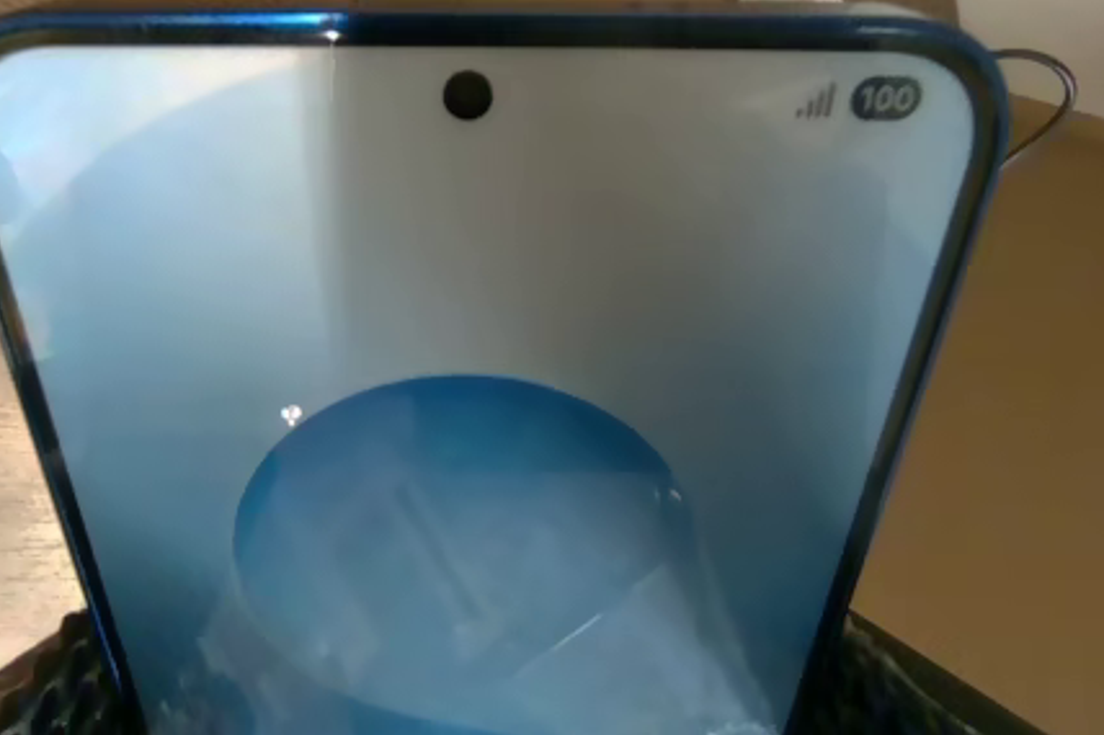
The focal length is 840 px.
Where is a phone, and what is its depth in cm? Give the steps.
Position in the image: (468, 277)
Opposite edges: (27, 411), (909, 411)
Size in the image = 909 - 27 = 882 px
Actual size ≈ 7.6 cm
Depth = focal length · actual size / size in the image = 840 · 7.6 / 882 = 7.2 cm
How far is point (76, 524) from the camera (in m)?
0.079
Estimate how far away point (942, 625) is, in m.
0.732
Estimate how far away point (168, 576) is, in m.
0.082
